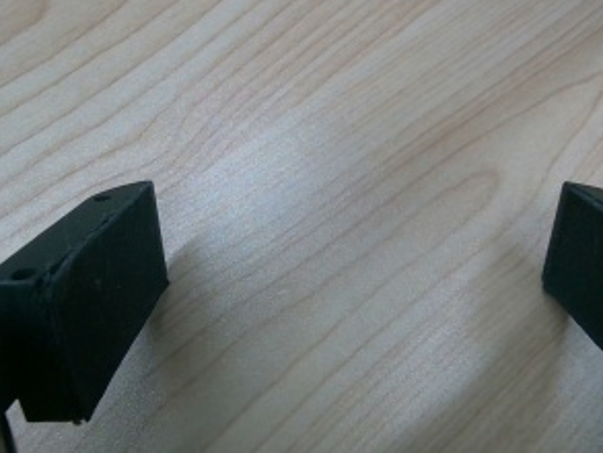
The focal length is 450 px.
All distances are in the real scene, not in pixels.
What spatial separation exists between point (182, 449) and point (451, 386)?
0.055m

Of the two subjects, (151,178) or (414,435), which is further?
(151,178)

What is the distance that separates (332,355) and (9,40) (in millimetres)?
124

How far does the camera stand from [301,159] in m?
0.111

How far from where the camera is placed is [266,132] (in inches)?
4.49

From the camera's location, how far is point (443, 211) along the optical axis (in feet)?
0.341

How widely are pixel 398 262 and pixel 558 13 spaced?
93 millimetres

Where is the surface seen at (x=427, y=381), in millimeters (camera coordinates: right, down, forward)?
(26, 32, 90)

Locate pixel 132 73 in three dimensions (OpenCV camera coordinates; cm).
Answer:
(-4.5, -4.2, 12.3)

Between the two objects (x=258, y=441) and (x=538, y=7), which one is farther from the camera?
(x=538, y=7)

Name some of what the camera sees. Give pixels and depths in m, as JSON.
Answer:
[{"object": "bench", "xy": [303, 99], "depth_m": 0.118}]

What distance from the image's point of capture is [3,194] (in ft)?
0.363

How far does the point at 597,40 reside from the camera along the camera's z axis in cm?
12.2

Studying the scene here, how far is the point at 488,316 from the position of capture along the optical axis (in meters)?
0.094

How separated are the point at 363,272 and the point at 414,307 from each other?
0.013 metres

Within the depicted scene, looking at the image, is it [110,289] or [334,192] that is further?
[334,192]

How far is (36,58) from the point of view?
12.6cm

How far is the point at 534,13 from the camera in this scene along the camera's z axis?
0.126 m
